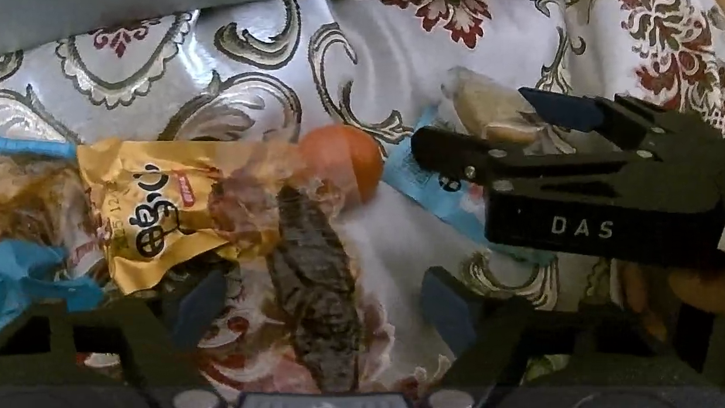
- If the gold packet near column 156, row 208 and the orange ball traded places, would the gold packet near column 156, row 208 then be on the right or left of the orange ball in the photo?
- Right.
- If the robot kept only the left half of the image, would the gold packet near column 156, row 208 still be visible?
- Yes.
